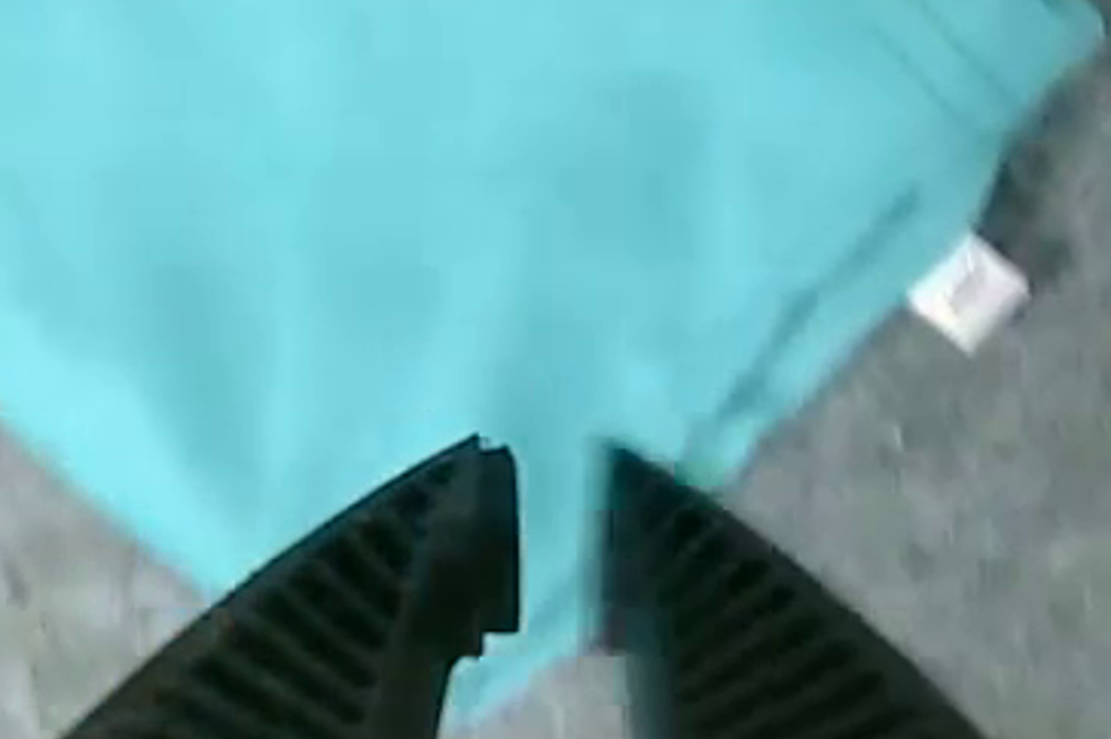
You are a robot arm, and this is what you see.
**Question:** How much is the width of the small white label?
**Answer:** 1.4 cm

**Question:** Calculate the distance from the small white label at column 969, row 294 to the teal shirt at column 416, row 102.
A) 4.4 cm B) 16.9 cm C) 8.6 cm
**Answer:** C)

